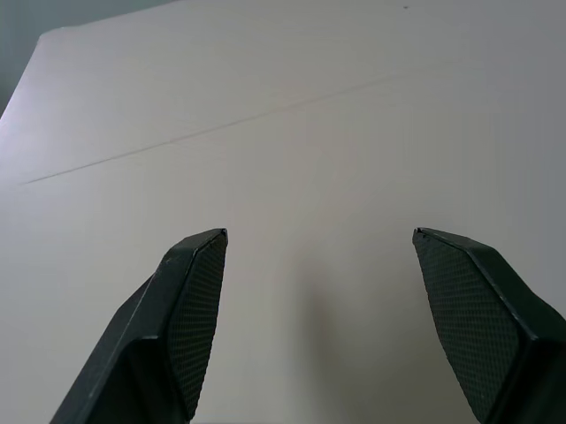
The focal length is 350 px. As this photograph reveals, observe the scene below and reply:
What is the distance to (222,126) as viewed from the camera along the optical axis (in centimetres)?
29.1

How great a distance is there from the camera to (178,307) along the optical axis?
0.208 feet

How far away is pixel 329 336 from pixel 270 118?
193 millimetres

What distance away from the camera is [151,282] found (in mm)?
67

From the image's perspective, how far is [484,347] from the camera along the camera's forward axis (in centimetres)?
6.7

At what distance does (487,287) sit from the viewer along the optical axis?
6.6 centimetres

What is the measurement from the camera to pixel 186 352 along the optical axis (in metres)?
0.066

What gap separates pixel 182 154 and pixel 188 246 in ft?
0.715

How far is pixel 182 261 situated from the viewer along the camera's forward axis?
0.073m

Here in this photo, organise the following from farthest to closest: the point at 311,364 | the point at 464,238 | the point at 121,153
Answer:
the point at 121,153
the point at 311,364
the point at 464,238

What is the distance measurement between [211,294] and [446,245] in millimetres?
57

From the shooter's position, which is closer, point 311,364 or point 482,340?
point 482,340

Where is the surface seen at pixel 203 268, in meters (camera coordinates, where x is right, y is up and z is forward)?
(-0.017, -0.012, 0.077)

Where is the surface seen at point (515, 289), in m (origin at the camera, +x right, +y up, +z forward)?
(0.043, -0.014, 0.064)

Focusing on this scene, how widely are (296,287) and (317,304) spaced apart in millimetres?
13

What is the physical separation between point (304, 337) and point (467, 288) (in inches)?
3.72

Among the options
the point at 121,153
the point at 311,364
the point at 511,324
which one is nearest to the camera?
the point at 511,324

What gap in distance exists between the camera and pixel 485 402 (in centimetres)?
6.6

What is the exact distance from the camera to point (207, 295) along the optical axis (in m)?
0.079

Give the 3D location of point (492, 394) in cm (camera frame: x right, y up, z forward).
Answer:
(3.9, -3.4, 6.5)

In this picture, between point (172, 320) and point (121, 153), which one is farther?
point (121, 153)

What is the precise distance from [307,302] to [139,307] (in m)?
0.112
